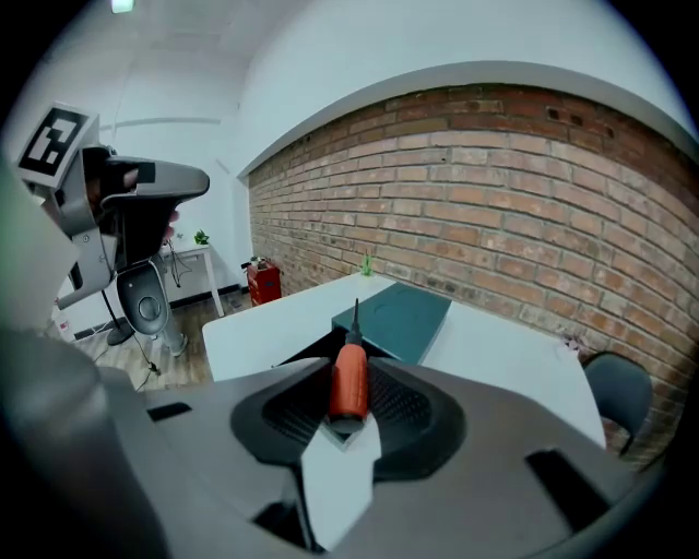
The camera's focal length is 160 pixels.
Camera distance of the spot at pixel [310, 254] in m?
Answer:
0.957 meters.
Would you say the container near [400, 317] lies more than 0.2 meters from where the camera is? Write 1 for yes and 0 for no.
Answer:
1
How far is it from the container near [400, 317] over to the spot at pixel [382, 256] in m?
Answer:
0.385 meters.
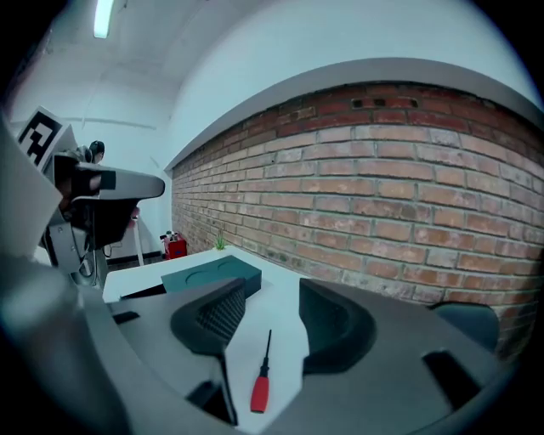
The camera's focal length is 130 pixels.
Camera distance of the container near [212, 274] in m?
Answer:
0.300 meters.
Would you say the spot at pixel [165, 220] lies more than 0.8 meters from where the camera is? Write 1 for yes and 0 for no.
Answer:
1
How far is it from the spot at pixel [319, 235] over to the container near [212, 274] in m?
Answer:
0.343 meters.
